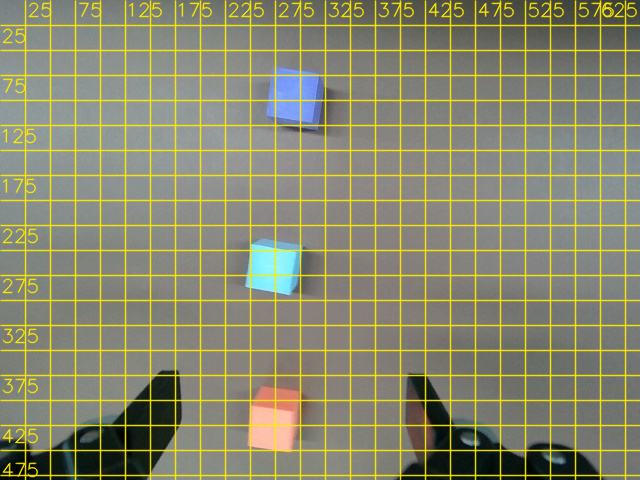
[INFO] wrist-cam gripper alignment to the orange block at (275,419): 52 mm to the left, 233 mm down
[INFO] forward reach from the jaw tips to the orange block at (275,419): 354 mm
